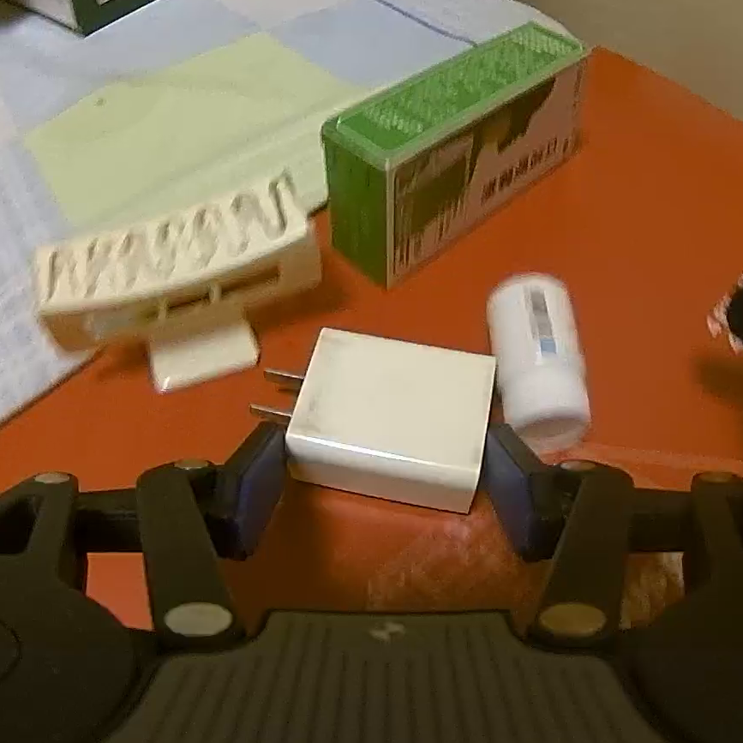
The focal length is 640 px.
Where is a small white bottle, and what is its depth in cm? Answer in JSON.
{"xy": [533, 334], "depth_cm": 18.0}
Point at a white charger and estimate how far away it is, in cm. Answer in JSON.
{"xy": [391, 419], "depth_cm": 15.4}
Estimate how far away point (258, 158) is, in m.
0.263
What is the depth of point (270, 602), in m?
0.153
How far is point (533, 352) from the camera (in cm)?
17.6
